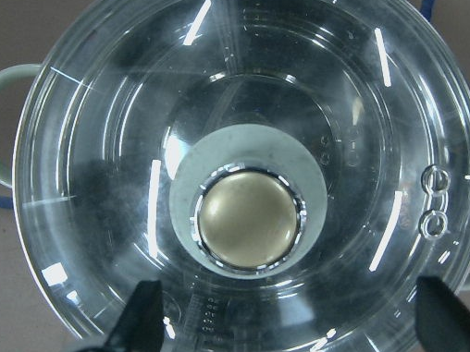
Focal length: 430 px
Question: Could you work out how far sideways the hand needs to shift to line up with the lid at pixel column 249, row 133? Reply in plain English.
Answer: Roughly 0.014 metres to the left for the lid at pixel column 249, row 133.

Question: Can you tell how far the lid at pixel column 249, row 133 is from the camera? Answer in a sentence.
Answer: It's 0.186 metres away.

